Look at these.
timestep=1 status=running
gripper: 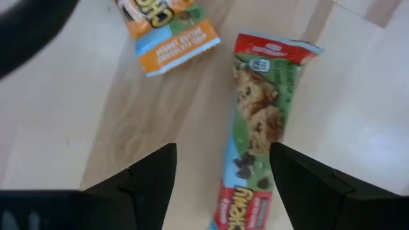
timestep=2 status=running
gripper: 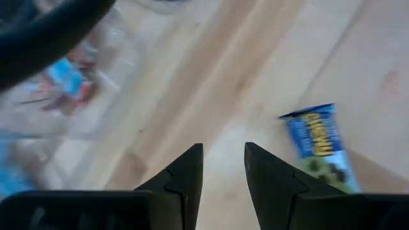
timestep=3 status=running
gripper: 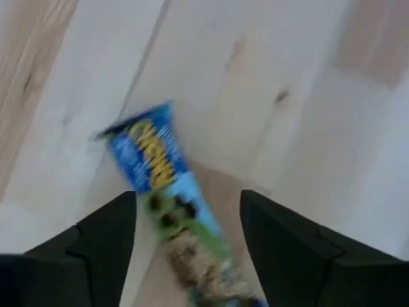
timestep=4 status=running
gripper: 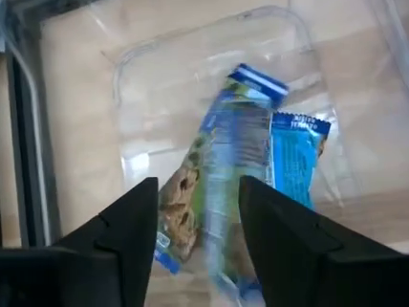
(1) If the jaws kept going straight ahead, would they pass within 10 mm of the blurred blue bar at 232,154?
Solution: No.
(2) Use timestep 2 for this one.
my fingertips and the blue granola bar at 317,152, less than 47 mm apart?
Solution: No.
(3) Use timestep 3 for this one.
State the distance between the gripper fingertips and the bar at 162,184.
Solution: 27 mm.
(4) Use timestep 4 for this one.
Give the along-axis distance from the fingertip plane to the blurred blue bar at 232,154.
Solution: 78 mm.
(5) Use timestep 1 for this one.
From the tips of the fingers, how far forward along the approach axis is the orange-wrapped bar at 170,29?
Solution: 14 mm.
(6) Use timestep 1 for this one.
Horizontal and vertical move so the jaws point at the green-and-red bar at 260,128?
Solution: Right by 19 mm, then up by 11 mm.
